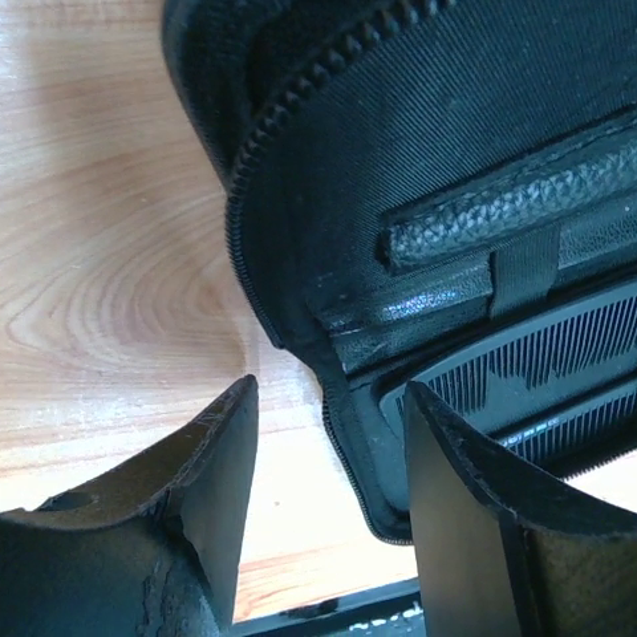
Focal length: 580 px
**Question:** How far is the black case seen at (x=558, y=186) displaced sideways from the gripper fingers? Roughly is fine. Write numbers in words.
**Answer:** Right by five centimetres.

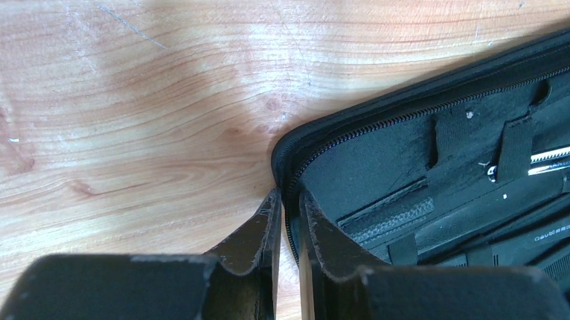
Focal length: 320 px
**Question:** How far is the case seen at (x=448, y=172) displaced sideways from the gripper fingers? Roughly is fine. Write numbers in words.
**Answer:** Right by nine centimetres.

